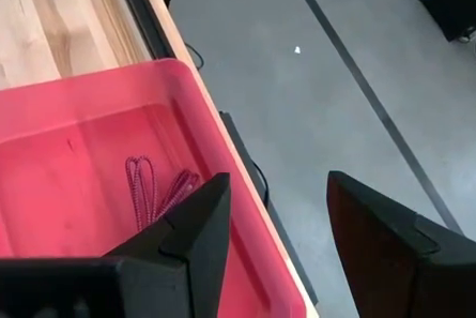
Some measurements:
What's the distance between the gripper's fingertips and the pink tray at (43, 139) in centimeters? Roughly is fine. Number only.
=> 28
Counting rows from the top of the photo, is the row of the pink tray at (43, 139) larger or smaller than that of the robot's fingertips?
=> smaller
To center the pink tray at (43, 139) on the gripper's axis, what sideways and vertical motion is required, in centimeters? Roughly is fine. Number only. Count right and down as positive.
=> (-20, 6)
